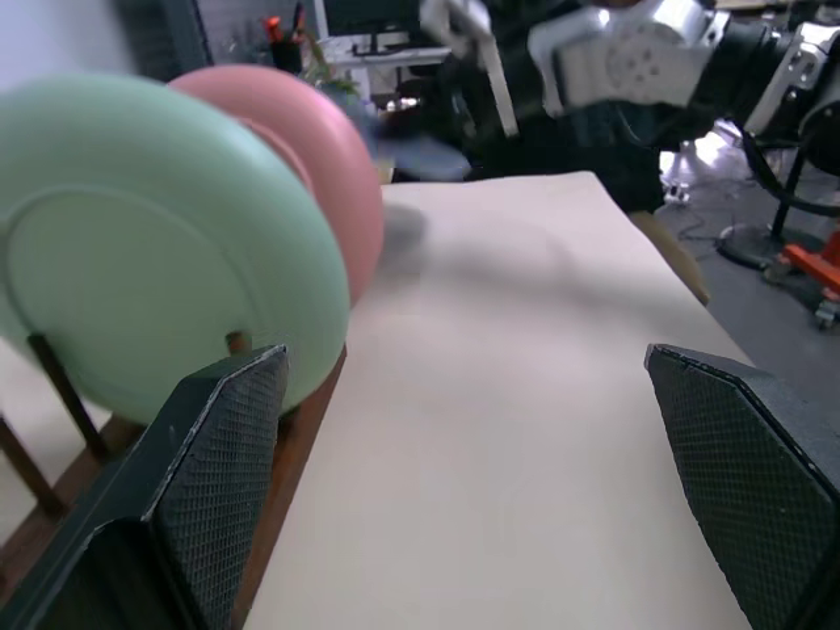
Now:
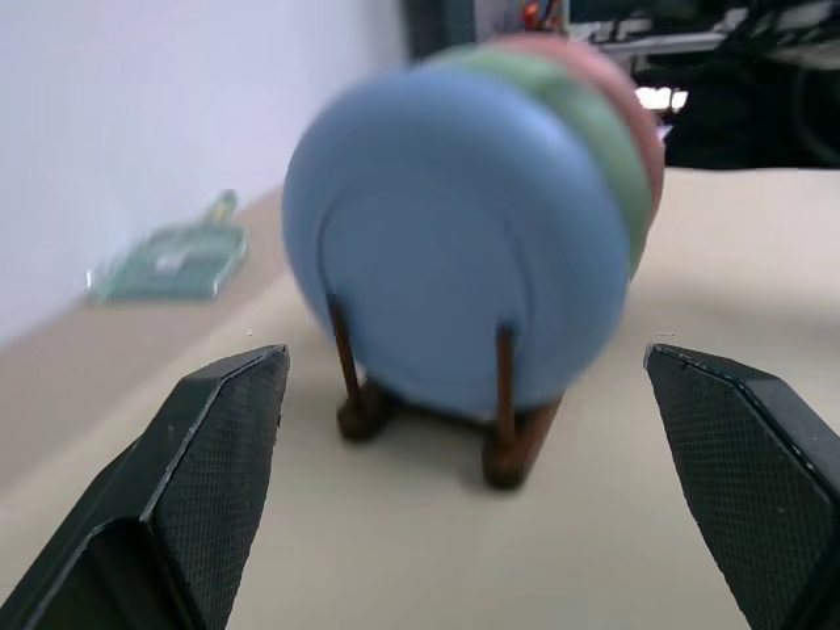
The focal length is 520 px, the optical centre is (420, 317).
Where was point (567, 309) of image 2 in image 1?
hidden
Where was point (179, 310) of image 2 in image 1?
out of view
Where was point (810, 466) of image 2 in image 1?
on the gripper
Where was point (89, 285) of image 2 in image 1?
out of view
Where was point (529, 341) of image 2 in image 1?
hidden
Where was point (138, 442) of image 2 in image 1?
on the gripper
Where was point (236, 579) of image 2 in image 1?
on the gripper
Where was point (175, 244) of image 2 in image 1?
out of view
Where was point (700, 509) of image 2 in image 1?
on the gripper
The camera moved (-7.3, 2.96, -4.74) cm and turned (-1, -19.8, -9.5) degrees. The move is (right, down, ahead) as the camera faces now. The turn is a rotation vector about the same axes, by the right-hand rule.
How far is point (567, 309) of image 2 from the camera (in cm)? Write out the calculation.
In image 1: hidden, so can't triangulate
Depth: about 22.0 cm
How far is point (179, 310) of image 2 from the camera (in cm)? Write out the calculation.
In image 1: out of view, so can't triangulate
Depth: about 48.7 cm
